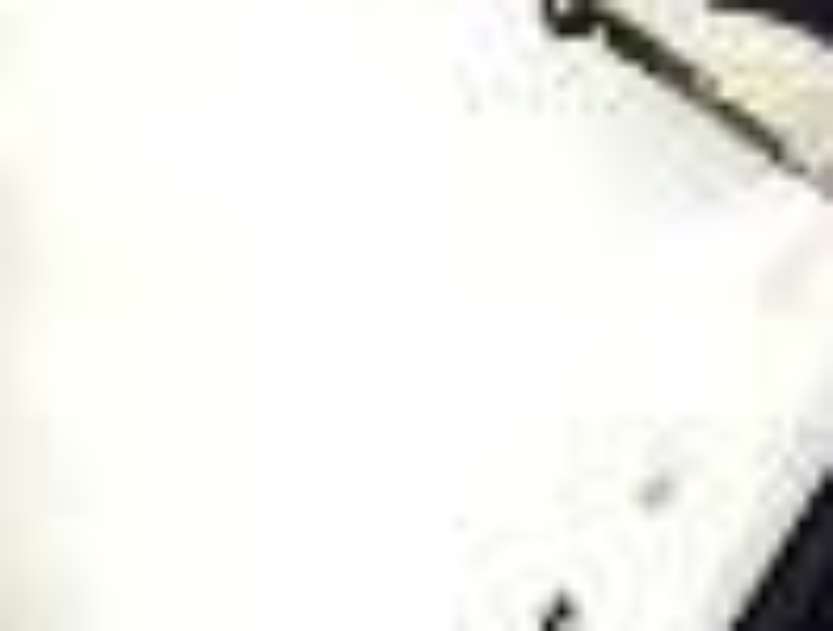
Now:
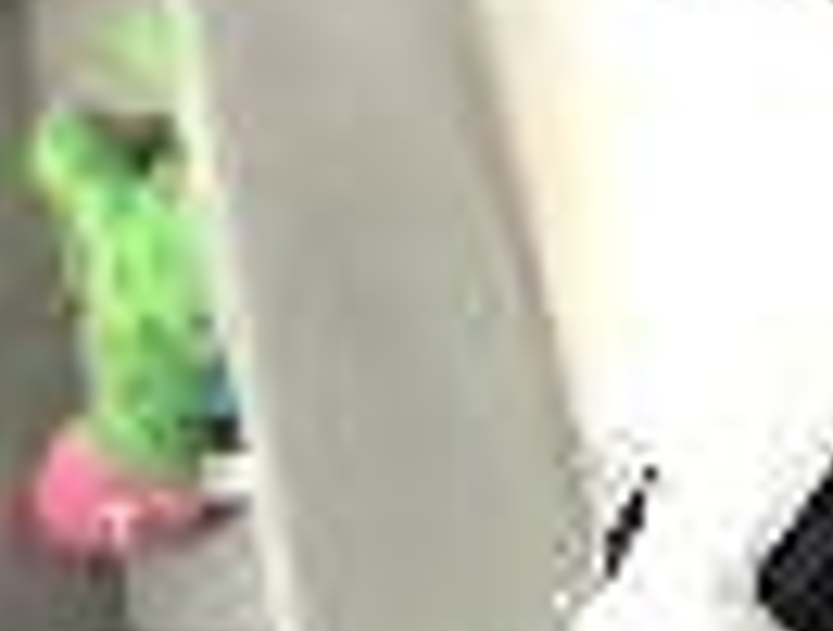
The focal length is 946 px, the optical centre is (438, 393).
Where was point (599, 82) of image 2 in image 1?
[33, 437]
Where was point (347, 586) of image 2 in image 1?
out of view
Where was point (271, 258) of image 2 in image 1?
out of view
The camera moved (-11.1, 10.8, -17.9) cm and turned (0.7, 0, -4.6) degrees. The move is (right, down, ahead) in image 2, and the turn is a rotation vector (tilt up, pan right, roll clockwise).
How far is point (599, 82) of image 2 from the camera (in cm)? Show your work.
Match in image 1: (33, 437)
Lens distortion: too large to triangulate
Depth by eye ≈ 30.6 cm
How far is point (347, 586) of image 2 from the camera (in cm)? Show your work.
Match in image 1: out of view, so can't triangulate
Depth by eye ≈ 19.7 cm
